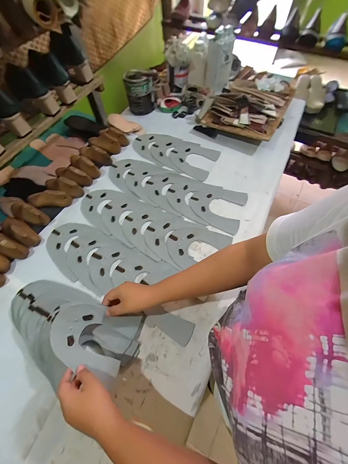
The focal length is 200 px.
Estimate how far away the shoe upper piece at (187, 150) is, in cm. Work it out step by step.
Edges: (167, 153), (209, 173)
Physical size ≈ 16.5 cm
Size in pixels = sqrt((209 - 167)^2 + (173 - 153)^2) = 47 px
Distance = focal length * physical size / size in pixels = 200 * 16.5 / 47 = 70.2 cm
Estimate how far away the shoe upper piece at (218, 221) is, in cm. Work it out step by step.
Edges: (189, 205), (239, 220)
Physical size ≈ 16.0 cm
Size in pixels = sqrt((239 - 189)^2 + (220 - 205)^2) = 52 px
Distance = focal length * physical size / size in pixels = 200 * 16.0 / 52 = 61.5 cm
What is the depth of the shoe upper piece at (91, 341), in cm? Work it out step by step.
Edges: (50, 330), (137, 350)
Physical size ≈ 18.0 cm
Size in pixels = sqrt((137 - 50)^2 + (350 - 330)^2) = 89 px
Distance = focal length * physical size / size in pixels = 200 * 18.0 / 89 = 40.4 cm
